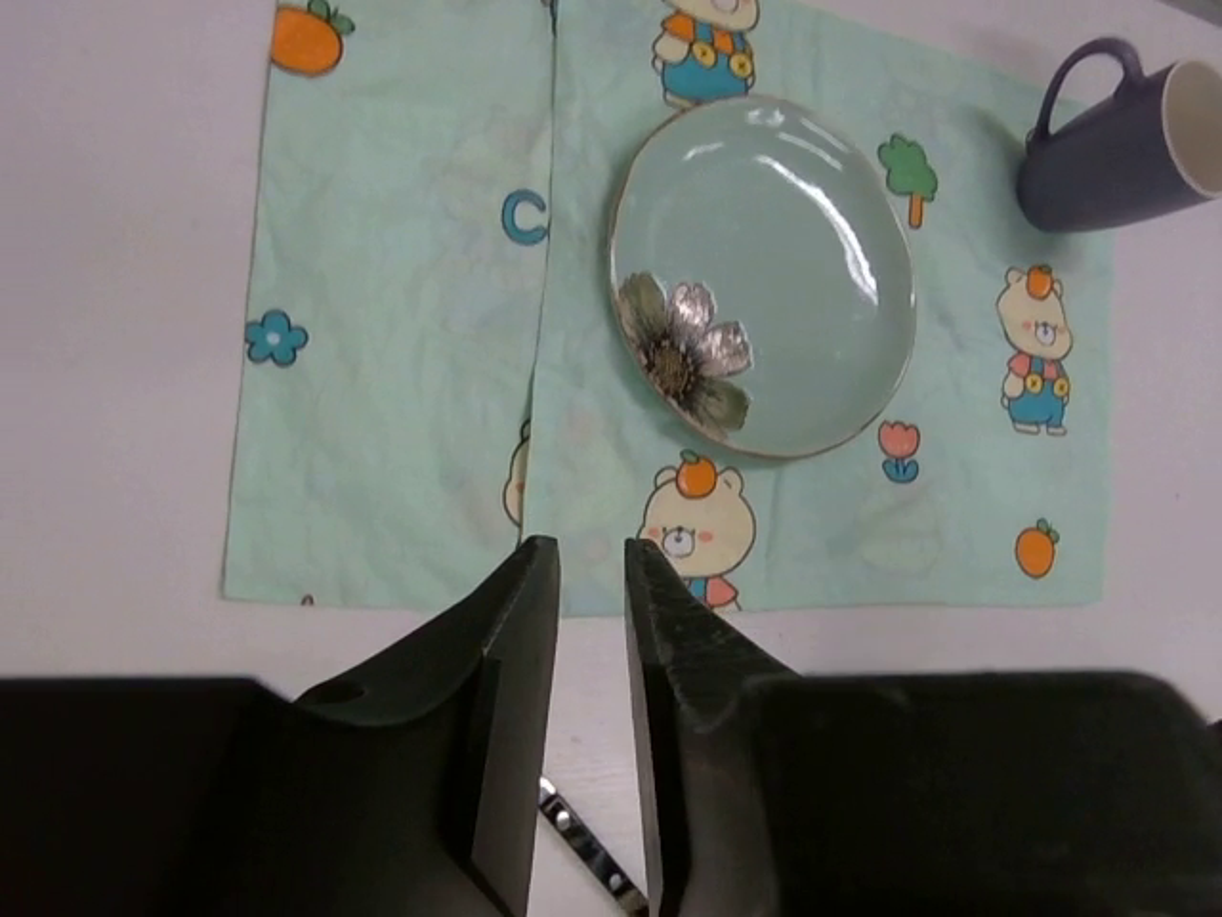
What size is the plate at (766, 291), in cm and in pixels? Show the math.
Real size: about 20.2 cm
Edge pixels: (692, 109), (831, 448)
Size in pixels = sqrt((831 - 692)^2 + (448 - 109)^2) = 366 px
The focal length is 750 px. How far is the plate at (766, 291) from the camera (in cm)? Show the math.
Distance = focal length * real size / size in pixels = 750 * 20.2 / 366 = 41.4 cm
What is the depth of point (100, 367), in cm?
30.1
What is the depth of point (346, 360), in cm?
33.8
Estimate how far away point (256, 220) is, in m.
0.32
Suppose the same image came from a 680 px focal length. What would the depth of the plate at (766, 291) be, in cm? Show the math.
Distance = focal length * real size / size in pixels = 680 * 20.2 / 366 = 37.5 cm
